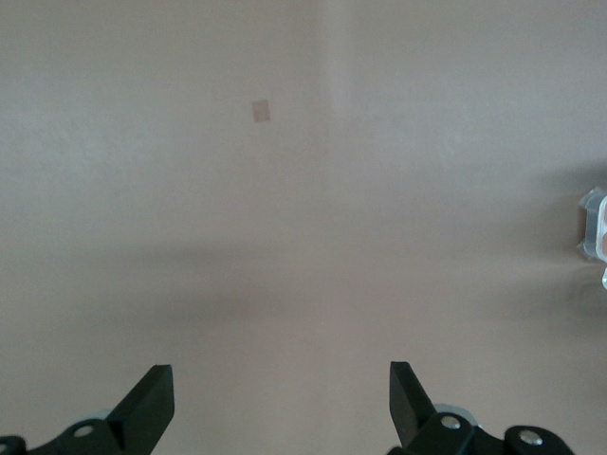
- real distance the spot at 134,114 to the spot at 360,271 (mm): 408
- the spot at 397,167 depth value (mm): 535
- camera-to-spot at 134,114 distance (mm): 534
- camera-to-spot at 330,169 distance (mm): 538
